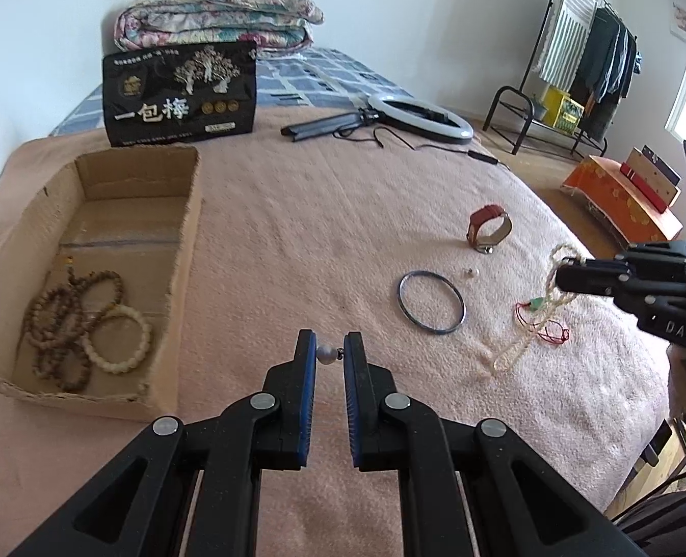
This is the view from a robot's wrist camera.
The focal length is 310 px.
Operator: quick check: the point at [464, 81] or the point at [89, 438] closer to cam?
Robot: The point at [89, 438]
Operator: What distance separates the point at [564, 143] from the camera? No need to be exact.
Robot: 2182mm
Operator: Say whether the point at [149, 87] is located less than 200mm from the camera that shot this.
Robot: No
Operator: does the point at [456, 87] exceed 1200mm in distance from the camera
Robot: Yes
